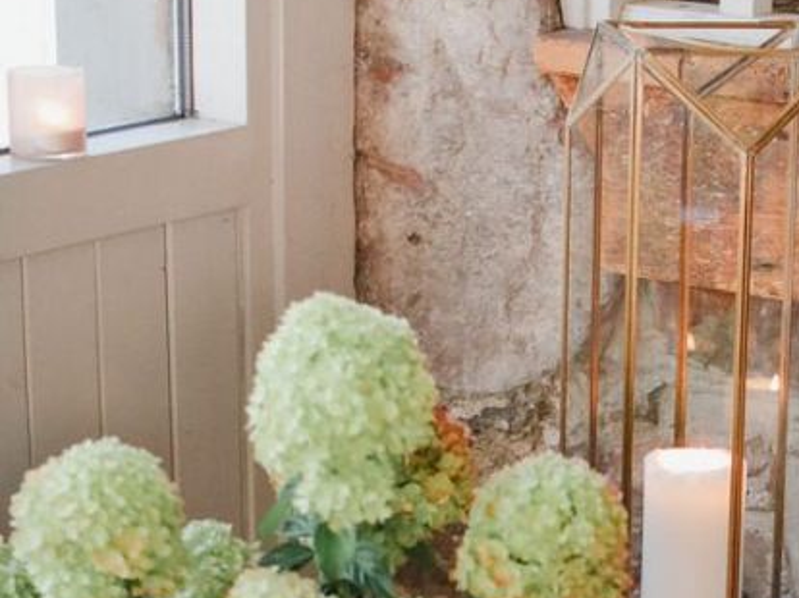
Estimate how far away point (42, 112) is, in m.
3.082
